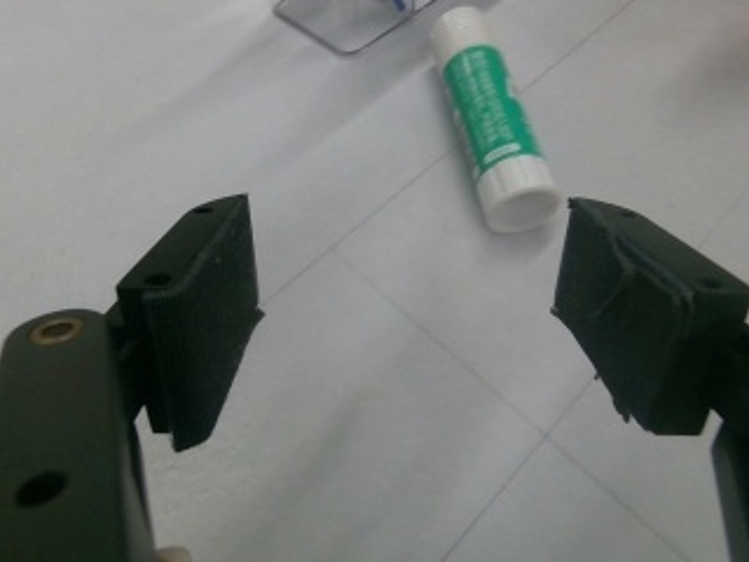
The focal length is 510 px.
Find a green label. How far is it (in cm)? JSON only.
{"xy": [490, 113], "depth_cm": 17.7}
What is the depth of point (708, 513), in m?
0.136
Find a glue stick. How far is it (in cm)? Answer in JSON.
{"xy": [511, 174], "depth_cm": 16.5}
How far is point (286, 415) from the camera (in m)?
0.153
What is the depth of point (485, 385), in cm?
15.5
